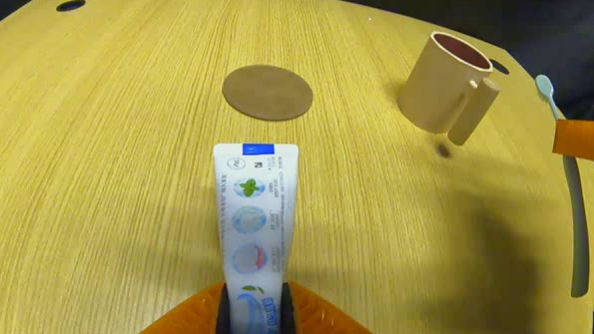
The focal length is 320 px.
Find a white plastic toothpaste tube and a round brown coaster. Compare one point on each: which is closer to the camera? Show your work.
White plastic toothpaste tube: at (256, 168), depth ≈ 13.1 cm
Round brown coaster: at (265, 89), depth ≈ 31.6 cm
Comparison: 13.1 < 31.6
Closer to the camera: white plastic toothpaste tube
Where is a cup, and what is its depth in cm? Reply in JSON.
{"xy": [446, 96], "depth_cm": 27.3}
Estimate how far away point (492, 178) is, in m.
0.280
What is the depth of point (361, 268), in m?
0.204
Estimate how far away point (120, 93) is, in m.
0.289
